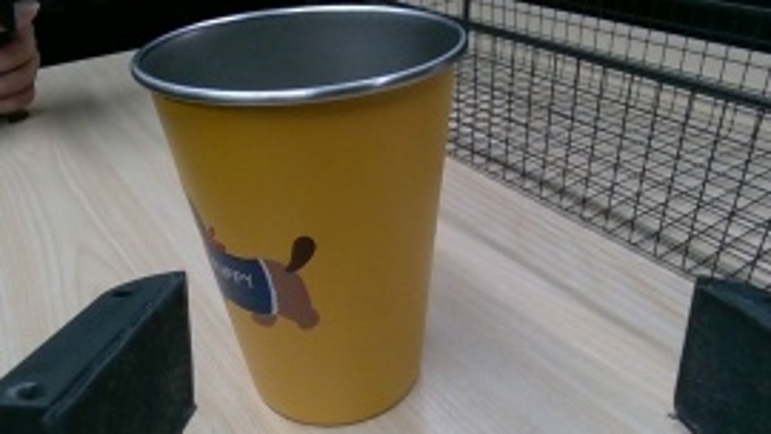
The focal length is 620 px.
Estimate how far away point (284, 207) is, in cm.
14.5
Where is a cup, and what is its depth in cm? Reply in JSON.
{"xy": [304, 201], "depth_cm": 14.3}
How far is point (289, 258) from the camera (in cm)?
15.4
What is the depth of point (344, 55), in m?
0.196
